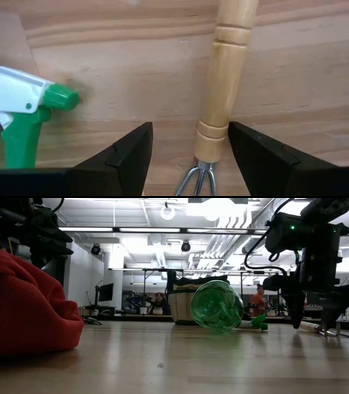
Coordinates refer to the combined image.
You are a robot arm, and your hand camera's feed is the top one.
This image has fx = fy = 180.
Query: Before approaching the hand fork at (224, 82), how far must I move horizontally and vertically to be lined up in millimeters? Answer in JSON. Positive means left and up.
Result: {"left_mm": -14, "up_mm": 31}
